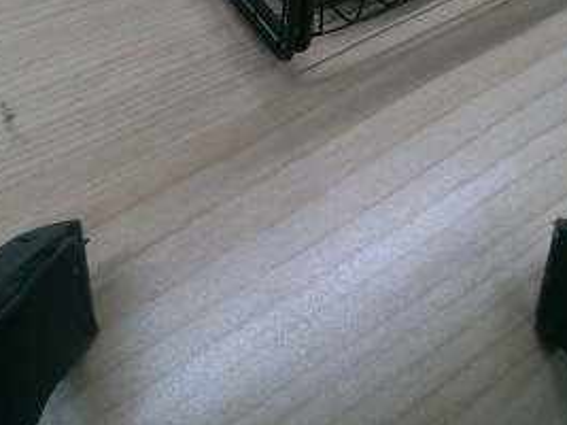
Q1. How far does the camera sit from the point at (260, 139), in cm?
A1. 11.6

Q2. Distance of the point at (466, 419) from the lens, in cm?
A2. 9.0

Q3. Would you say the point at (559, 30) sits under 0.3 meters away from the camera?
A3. yes

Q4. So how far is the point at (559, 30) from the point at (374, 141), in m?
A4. 0.070

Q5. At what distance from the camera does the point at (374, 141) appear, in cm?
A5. 11.8

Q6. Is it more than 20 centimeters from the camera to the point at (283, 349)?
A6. no

